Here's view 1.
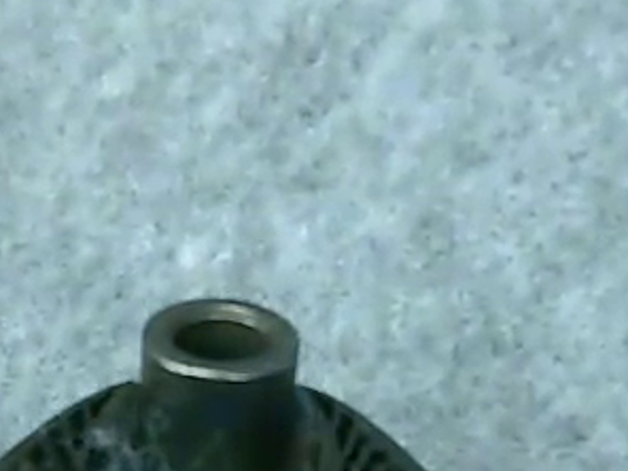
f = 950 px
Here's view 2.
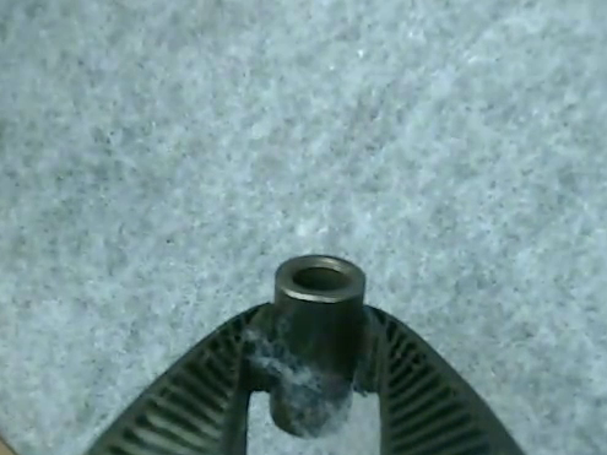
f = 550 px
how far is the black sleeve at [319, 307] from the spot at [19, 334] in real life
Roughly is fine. 13 centimeters
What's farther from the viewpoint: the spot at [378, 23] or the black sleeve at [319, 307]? the spot at [378, 23]
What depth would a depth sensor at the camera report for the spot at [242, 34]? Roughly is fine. 15 centimeters
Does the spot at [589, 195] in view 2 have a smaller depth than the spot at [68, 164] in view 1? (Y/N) Y
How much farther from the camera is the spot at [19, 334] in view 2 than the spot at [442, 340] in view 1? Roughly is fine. 5 centimeters
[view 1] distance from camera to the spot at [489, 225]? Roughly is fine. 14 centimeters
